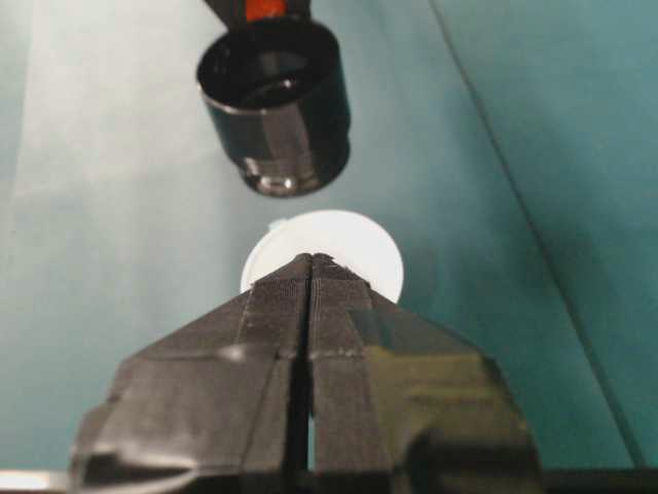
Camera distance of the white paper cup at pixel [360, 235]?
0.325 meters
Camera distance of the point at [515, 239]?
0.387 meters
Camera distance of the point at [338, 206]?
0.419 meters
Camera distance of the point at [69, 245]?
0.430 meters
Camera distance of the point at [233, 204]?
0.432 meters
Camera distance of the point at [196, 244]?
0.417 meters
